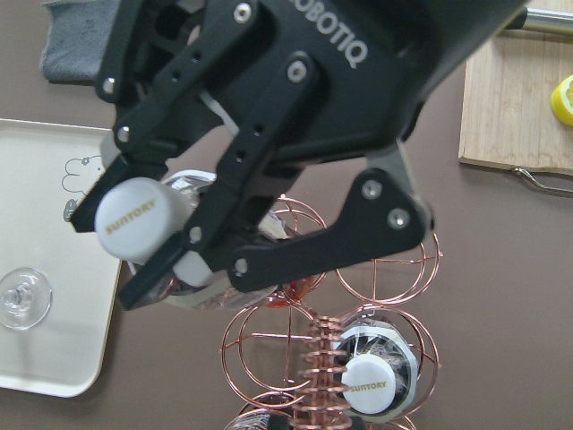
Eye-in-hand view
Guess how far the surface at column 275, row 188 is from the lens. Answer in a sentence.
In camera coordinates, the surface at column 275, row 188 has a depth of 0.163 m.
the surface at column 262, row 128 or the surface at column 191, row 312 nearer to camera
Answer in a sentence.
Weighing the surface at column 262, row 128 against the surface at column 191, row 312 for camera distance, the nearer is the surface at column 262, row 128.
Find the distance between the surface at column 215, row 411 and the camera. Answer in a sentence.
In this image, the depth of the surface at column 215, row 411 is roughly 0.445 m.
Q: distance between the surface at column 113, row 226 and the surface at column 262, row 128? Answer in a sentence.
distance from the surface at column 113, row 226 to the surface at column 262, row 128 is roughly 0.086 m
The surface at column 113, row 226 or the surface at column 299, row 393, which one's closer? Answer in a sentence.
Of the surface at column 299, row 393 and the surface at column 113, row 226, the lower depth value goes to the surface at column 113, row 226.
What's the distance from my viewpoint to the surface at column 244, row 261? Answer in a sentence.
From the viewpoint of this photo, the surface at column 244, row 261 is 0.154 m away.
